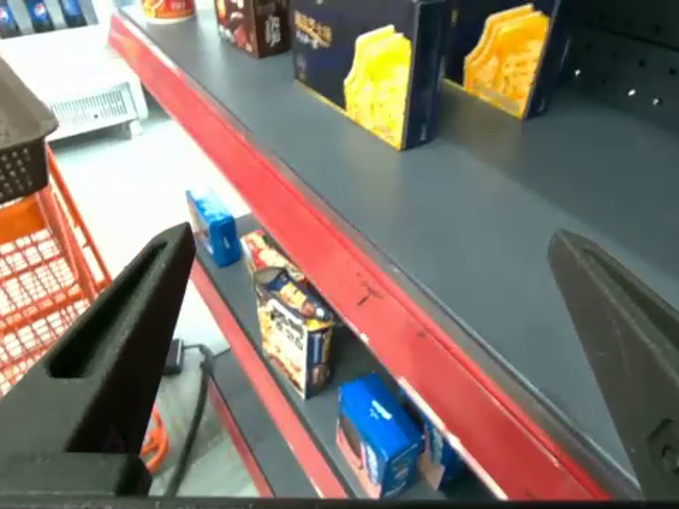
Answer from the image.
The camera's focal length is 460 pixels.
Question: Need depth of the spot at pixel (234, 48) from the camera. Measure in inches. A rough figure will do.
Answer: 20 inches

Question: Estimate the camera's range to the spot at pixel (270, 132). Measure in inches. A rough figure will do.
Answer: 15 inches

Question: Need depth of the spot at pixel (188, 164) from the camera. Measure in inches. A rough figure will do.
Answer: 66 inches

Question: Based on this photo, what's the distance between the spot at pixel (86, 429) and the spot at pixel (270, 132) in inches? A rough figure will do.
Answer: 13 inches

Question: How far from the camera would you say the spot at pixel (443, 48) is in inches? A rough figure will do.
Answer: 13 inches

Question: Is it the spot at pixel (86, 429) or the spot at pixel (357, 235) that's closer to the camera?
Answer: The spot at pixel (86, 429)

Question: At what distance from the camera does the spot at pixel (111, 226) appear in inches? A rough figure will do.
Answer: 58 inches

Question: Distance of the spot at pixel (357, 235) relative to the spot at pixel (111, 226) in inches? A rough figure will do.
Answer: 55 inches

